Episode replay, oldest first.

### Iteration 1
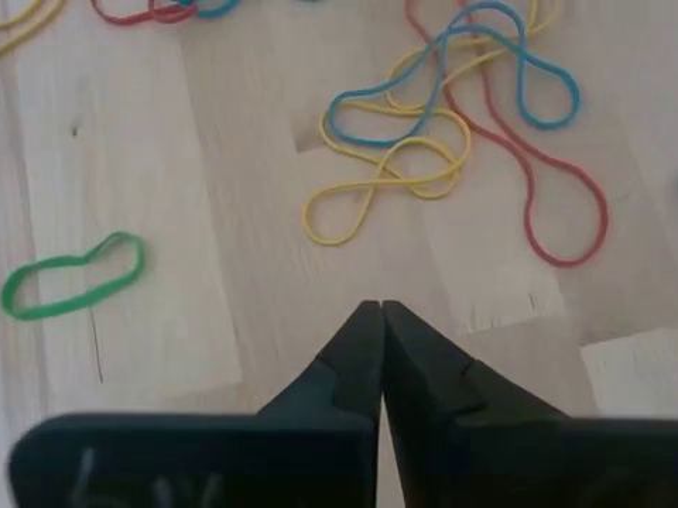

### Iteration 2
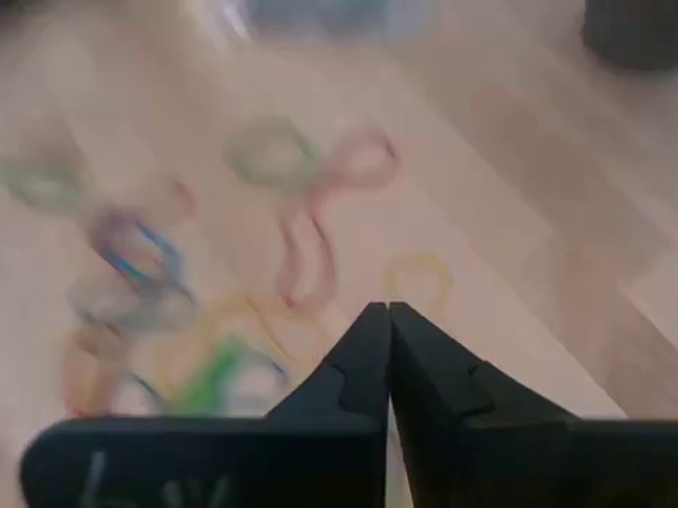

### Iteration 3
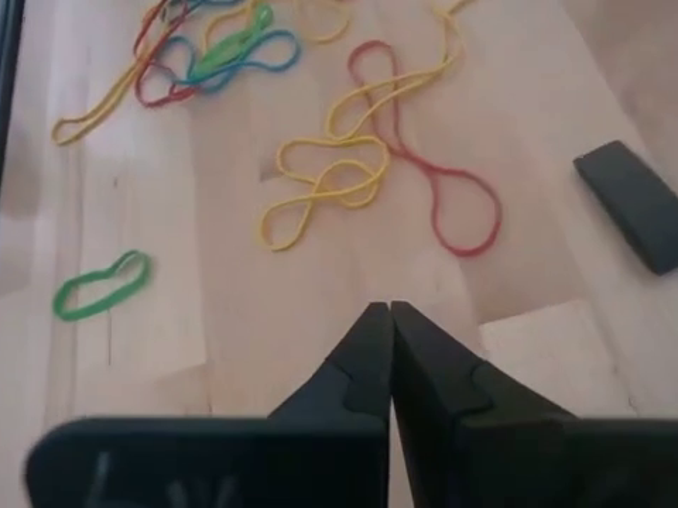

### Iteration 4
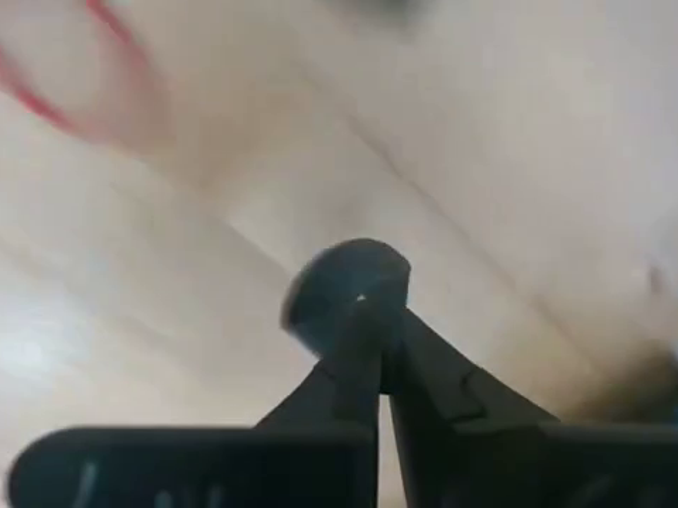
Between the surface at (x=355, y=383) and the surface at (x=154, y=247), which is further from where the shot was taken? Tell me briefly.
The surface at (x=154, y=247), by depth.
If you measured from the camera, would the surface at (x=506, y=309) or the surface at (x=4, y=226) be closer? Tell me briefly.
The surface at (x=4, y=226), I think.
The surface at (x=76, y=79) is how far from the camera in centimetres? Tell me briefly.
That's 11.1 centimeters.
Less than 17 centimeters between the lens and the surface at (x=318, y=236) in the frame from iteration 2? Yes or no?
no
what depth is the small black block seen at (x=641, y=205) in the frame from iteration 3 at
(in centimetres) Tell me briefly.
18.4 centimeters.
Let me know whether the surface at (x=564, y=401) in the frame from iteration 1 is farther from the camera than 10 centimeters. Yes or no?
yes
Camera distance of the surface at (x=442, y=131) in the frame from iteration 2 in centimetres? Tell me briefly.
About 32.7 centimeters.
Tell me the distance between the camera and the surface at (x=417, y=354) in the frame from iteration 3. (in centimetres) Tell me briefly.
Close to 7.7 centimeters.
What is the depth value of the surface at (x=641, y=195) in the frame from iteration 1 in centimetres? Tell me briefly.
19.4 centimeters or so.
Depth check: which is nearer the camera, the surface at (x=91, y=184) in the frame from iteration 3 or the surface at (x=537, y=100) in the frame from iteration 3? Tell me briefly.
the surface at (x=537, y=100) in the frame from iteration 3
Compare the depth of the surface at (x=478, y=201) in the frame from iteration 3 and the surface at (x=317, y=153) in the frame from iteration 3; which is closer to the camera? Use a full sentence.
The surface at (x=478, y=201) in the frame from iteration 3 sits closer.
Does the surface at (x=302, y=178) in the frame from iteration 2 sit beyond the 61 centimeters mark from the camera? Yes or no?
no
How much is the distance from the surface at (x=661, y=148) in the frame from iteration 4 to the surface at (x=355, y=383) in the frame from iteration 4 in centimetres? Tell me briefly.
It's about 13.0 centimeters.
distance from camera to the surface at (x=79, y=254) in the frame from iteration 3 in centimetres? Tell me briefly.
I'd say 30.7 centimeters.
